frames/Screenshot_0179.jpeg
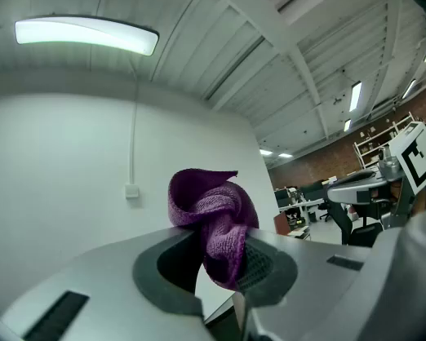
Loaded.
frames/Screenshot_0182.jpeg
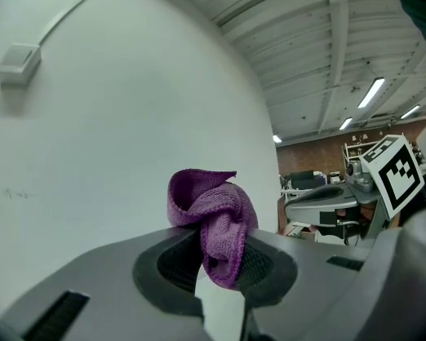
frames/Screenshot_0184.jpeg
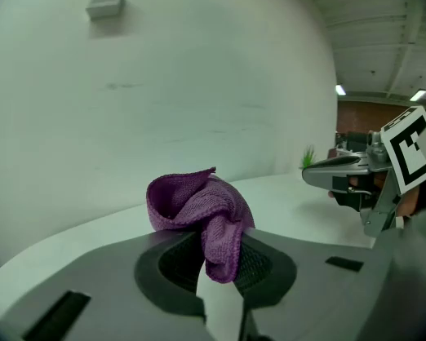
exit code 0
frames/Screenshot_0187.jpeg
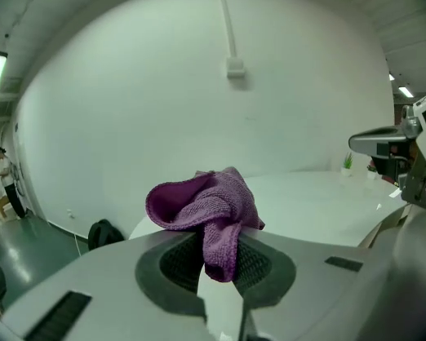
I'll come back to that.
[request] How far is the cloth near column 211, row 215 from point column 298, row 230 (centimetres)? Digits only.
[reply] 34.2
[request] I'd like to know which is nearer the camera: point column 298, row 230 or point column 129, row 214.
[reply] point column 298, row 230
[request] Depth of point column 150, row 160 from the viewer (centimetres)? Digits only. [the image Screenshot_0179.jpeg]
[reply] 91.8
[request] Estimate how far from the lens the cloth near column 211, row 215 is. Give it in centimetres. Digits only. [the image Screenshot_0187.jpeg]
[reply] 8.9
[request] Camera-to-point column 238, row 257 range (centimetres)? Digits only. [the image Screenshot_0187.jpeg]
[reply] 8.0
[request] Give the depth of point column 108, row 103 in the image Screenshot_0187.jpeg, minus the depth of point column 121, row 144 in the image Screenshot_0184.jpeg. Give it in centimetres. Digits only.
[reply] 31.2
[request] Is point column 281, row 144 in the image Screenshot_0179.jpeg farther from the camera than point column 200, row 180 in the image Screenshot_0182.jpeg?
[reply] yes
